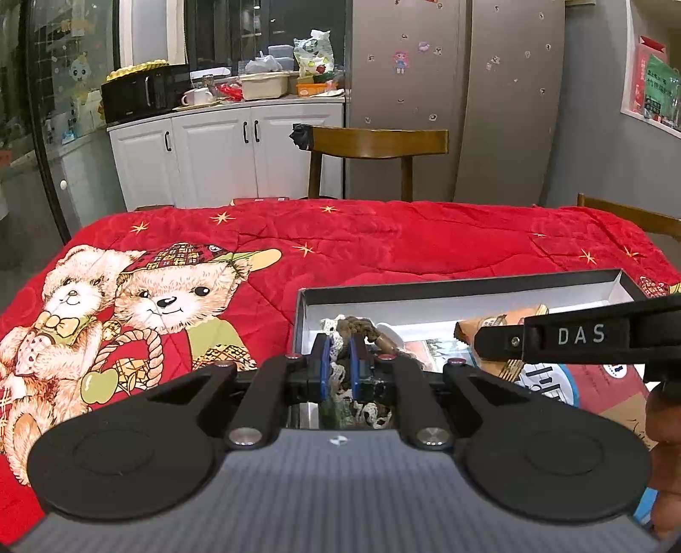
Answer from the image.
Q1. Point to any box, then give the depth in centimetres.
A1. [468, 287], 22.8 cm

Q2. Find the distance between the spot at pixel [523, 389] and the camera.
A2. roughly 7.3 cm

Q3. Locate the red bear-print quilt with one point.
A3. [383, 242]

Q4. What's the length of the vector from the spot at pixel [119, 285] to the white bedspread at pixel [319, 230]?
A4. This image doesn't seem to have a white bedspread in it.

